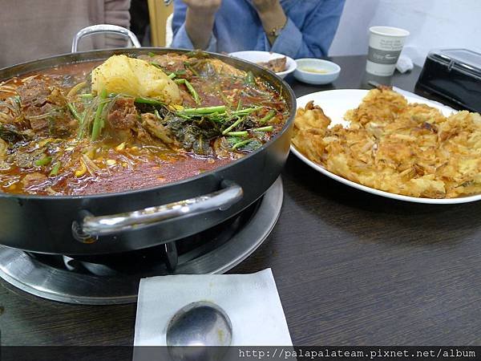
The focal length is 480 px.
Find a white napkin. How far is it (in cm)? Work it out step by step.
Position in the image: (220, 291)
Edge pixels: (137, 304), (281, 309)
Size in pixels = √((281 - 137)² + (309 - 304)²) = 144 px
Actual size ≈ 12.1 cm
Distance from the camera = focal length × actual size / size in pixels = 480 × 12.1 / 144 = 40.3 cm
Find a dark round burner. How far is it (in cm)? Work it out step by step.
Position in the image: (152, 255)
Edge pixels: (37, 260), (255, 213)
Size in pixels = √((255 - 37)² + (260 - 213)²) = 223 px
Actual size ≈ 20.7 cm
Distance from the camera = focal length × actual size / size in pixels = 480 × 20.7 / 223 = 44.6 cm
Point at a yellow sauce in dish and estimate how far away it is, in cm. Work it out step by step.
Position in the image: (313, 70)
Edge pixels: (299, 68), (328, 72)
Size in pixels = √((328 - 299)² + (72 - 68)²) = 29 px
Actual size ≈ 5.1 cm
Distance from the camera = focal length × actual size / size in pixels = 480 × 5.1 / 29 = 84.4 cm
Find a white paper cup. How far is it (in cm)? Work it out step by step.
Position in the image: (384, 49)
Edge pixels: (376, 75), (391, 26)
Size in pixels = √((391 - 376)² + (75 - 26)²) = 51 px
Actual size ≈ 8.7 cm
Distance from the camera = focal length × actual size / size in pixels = 480 × 8.7 / 51 = 81.9 cm
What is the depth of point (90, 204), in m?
0.36
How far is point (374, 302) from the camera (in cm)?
42.3
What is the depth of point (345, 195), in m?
0.53
